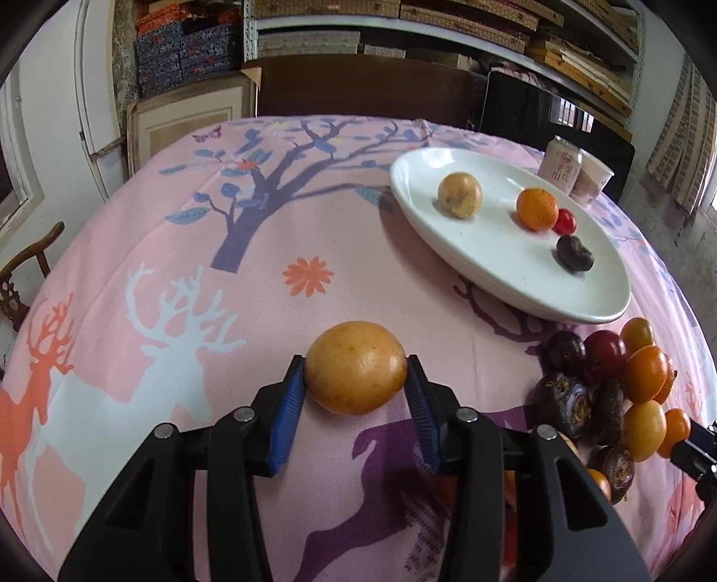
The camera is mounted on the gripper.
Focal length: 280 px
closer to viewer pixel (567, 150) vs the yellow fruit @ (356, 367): The yellow fruit @ (356, 367)
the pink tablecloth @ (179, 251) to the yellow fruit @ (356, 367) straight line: 0.172 m
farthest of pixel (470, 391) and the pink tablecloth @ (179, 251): The pink tablecloth @ (179, 251)
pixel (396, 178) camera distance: 0.201 m
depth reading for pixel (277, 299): 0.163 m
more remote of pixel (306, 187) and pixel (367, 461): Pixel (306, 187)
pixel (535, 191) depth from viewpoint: 0.212 m
